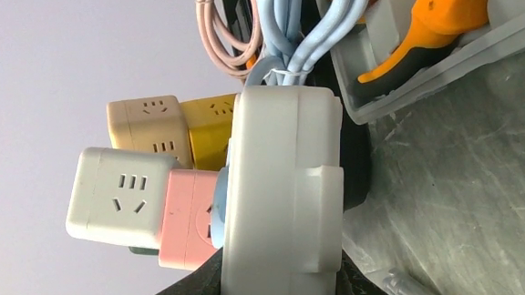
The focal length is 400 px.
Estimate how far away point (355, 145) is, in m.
0.27
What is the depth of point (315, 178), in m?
0.10
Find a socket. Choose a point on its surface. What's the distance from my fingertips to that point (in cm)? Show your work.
Where the fingertips would meet: pixel (286, 252), depth ≈ 14.9 cm
Socket: pixel (282, 213), depth ≈ 10.2 cm
Ahead = object depth − fingertip depth = 10.2 − 14.9 = -4.7 cm
Right of the fingertips ≈ 0.1 cm
Down from the fingertips ≈ -1.6 cm
Distance = √(ahead² + right² + down²) = √((-4.7)² + 0.1² + (-1.6)²) = 5.0 cm
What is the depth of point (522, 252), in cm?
16.4
